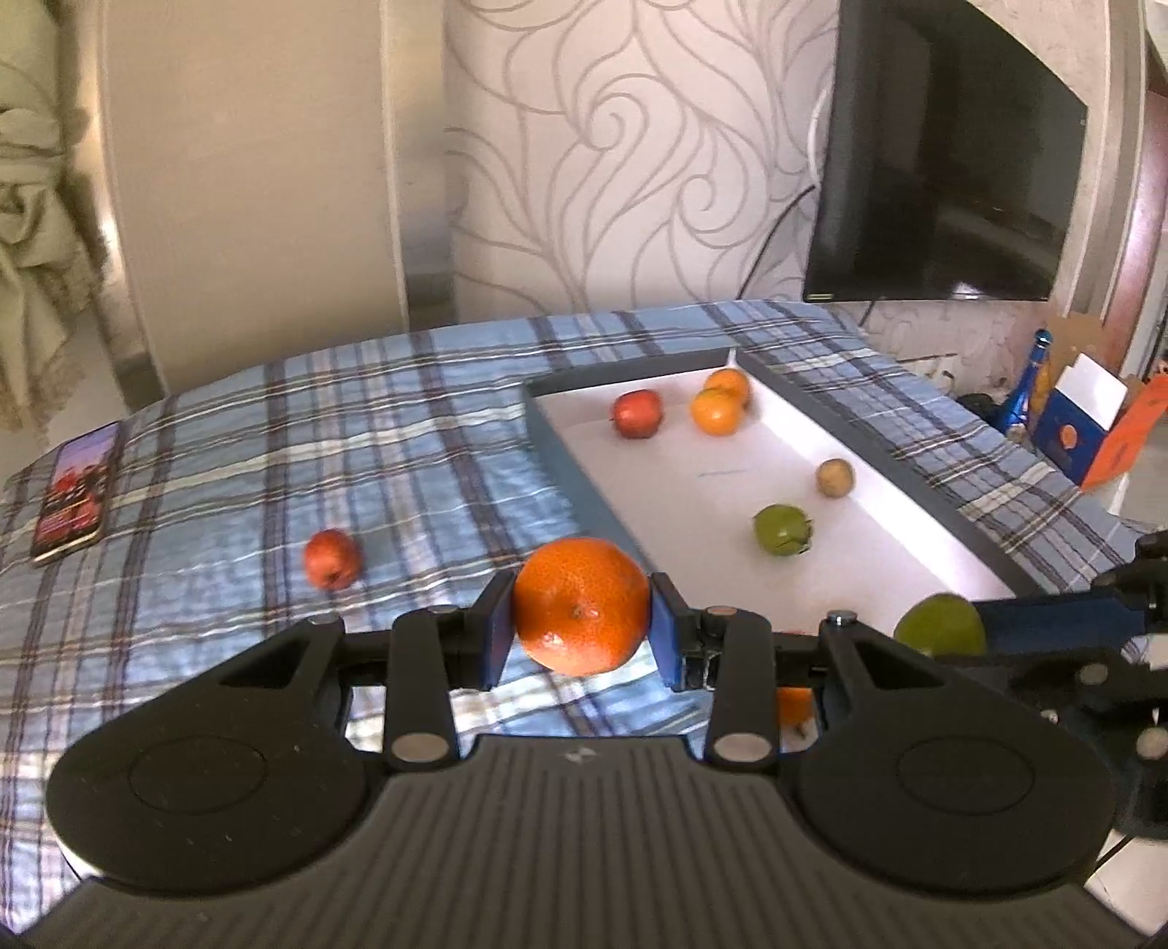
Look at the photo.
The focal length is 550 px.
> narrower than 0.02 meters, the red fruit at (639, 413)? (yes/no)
no
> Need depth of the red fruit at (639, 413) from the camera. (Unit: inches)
13.8 inches
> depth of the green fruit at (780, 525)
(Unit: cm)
26.6 centimeters
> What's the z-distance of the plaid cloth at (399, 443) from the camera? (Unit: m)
0.360 meters
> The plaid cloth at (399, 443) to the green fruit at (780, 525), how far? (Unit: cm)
25.0 centimeters
